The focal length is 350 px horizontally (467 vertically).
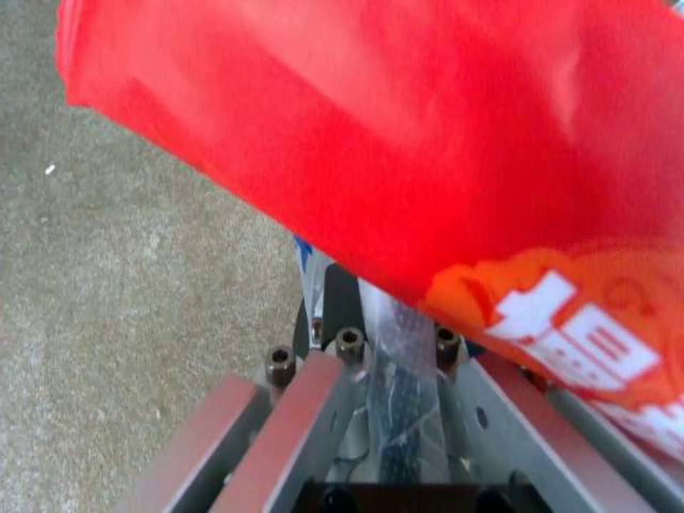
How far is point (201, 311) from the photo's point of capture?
419 mm

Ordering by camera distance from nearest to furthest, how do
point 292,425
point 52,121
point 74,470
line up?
point 292,425
point 74,470
point 52,121

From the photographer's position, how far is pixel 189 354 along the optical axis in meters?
0.404

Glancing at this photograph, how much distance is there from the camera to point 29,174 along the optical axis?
16.63 inches

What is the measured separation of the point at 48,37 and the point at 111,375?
0.367 m

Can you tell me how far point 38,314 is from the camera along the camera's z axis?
1.261ft

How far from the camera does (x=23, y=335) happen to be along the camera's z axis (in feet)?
1.236

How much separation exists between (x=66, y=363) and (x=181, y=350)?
0.388 ft

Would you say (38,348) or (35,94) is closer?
(38,348)

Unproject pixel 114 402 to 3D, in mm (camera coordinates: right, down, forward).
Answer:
(-247, 118, 377)

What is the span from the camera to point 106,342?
1.282 feet

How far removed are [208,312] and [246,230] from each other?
0.303ft

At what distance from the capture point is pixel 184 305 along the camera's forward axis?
1.367ft

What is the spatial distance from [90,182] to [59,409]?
20.6 centimetres

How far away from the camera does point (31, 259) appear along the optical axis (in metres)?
0.398

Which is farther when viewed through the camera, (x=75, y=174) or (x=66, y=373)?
(x=75, y=174)

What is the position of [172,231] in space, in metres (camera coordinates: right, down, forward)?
(-0.211, -0.026, 0.437)

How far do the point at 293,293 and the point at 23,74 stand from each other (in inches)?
16.49

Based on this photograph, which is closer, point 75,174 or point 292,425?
point 292,425

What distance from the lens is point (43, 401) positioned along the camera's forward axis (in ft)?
1.195

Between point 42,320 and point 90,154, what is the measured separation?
0.539ft

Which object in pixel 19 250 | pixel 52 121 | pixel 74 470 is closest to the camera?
pixel 74 470

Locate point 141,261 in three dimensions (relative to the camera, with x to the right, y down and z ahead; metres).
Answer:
(-0.242, 0.003, 0.421)
